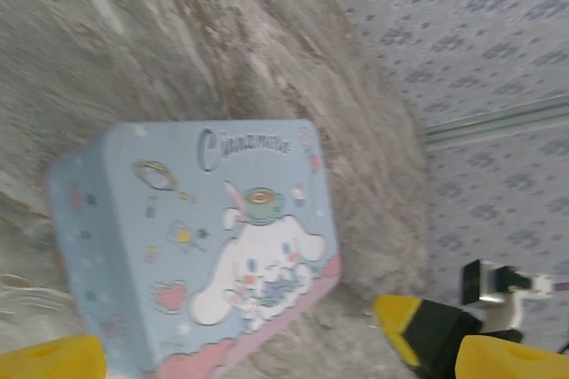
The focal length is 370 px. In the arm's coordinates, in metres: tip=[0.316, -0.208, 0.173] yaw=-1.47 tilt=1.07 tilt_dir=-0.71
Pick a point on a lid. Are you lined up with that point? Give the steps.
Lid: at (204, 255)
Where the gripper would land if lowered straight down: (33, 322)
Gap right in the image ≈ 0.046 m
Gap up in the image ≈ 0.035 m
Image right, in the arm's axes = (cos(yaw), sin(yaw)) = (cos(-1.47), sin(-1.47)) = (0.101, -0.995)
Image up, in the arm's axes = (-sin(yaw), cos(yaw)) = (0.995, 0.101)
Move = gap right · image right + gap up · image up = 0.046 · (0.101, -0.995) + 0.035 · (0.995, 0.101) = (0.039, -0.042) m
Target = tip + move = (0.316, -0.208) + (0.039, -0.042) = (0.355, -0.250) m
Length of the move = √(0.039² + (-0.042)²) = 0.057 m
Lined up (within 0.02 m)? 0.057 ≥ 0.02, so no
